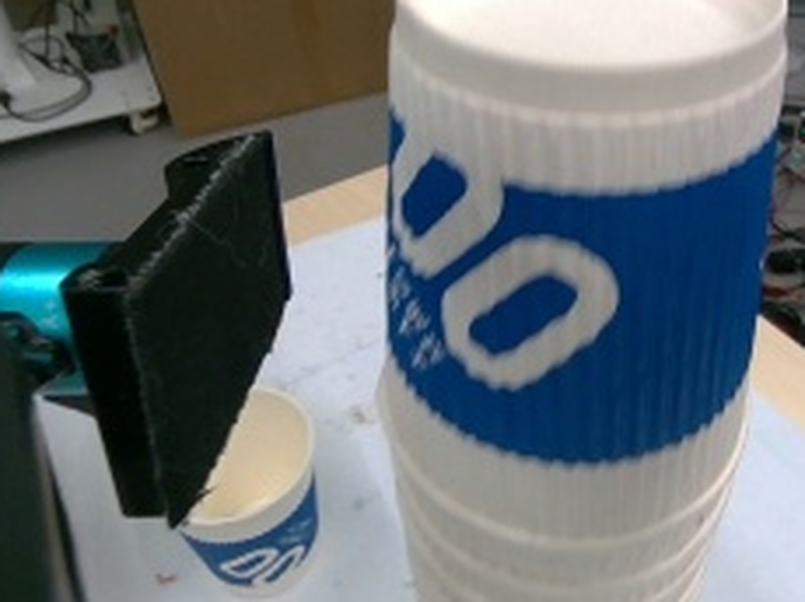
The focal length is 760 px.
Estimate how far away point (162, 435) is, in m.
0.074
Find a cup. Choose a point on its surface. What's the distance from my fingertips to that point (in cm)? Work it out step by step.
Where the fingertips would meet: pixel (557, 263), depth: about 11.2 cm
Cup: pixel (246, 530), depth: about 34.5 cm
Ahead = object depth - fingertip depth = 34.5 - 11.2 = 23.3 cm
Right of the fingertips: about -12.3 cm
Down from the fingertips: about 13.5 cm
Distance = sqrt(ahead^2 + right^2 + down^2) = sqrt(23.3^2 + (-12.3)^2 + 13.5^2) = 29.6 cm
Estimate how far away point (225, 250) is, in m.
0.088
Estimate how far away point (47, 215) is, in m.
1.713
